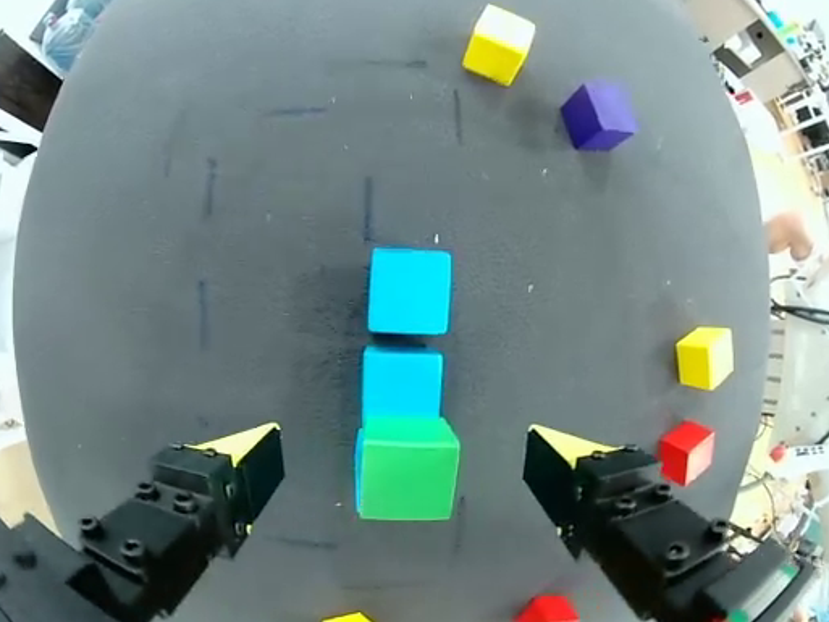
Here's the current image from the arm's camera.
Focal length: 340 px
Question: If someone who confuses left with right were asked to point at the object on the right here, which would they point at, the purple cube at <597, 113> or the green cube at <406, 456>?
Answer: the green cube

Question: If pixels are streamed from the bottom row upward, does the purple cube at <597, 113> arrive before the green cube at <406, 456>?
Answer: no

Question: If someone who confuses left with right were asked to point at the object on the right here, which would they point at, the purple cube at <597, 113> or the blue cube at <409, 291>?
Answer: the blue cube

Question: Which of the blue cube at <409, 291> or the yellow cube at <503, 36> would a wiper moving upward from the image's bottom border reach sooner?
Answer: the blue cube

